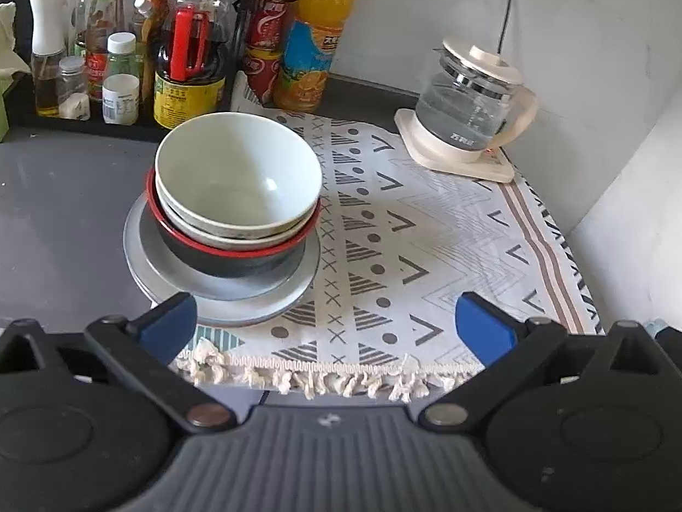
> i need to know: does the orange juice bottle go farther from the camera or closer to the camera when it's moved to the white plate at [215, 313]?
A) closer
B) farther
A
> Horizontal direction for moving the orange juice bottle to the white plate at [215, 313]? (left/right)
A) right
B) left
B
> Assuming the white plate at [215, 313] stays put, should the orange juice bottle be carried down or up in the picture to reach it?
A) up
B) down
B
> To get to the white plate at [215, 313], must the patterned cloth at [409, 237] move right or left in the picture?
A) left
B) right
A
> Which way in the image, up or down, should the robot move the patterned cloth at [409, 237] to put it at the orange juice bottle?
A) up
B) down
A
